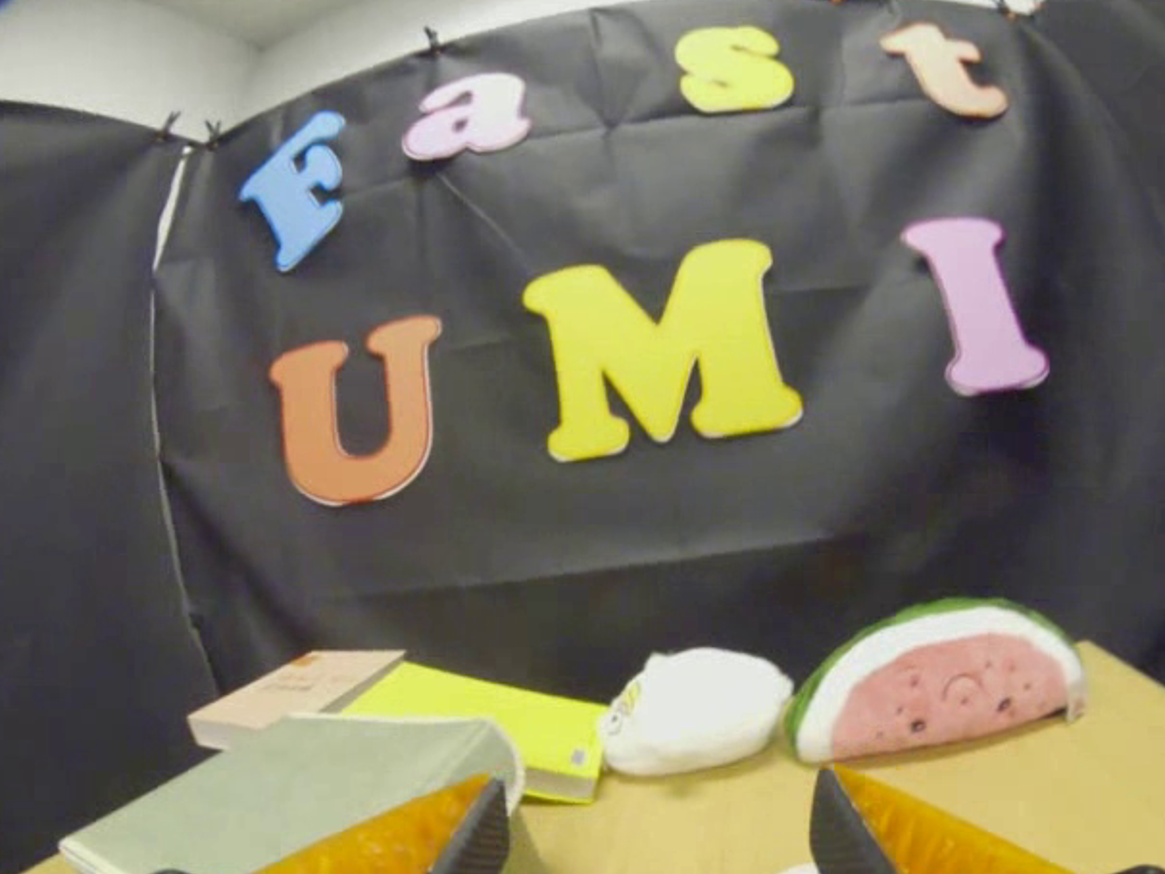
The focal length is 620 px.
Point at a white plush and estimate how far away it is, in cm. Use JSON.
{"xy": [694, 713], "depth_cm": 50.3}
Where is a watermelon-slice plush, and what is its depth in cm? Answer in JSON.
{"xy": [939, 682], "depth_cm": 47.3}
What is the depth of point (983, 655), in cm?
46.9
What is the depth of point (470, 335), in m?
0.785
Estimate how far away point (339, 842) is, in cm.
10.2
